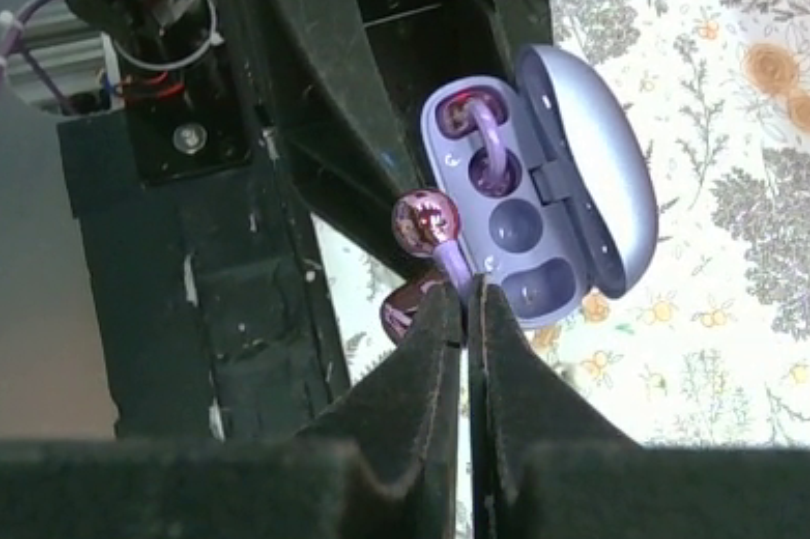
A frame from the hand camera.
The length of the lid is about 6cm.
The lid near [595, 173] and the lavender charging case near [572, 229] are 2cm apart.
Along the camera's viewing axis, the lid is 18cm out.
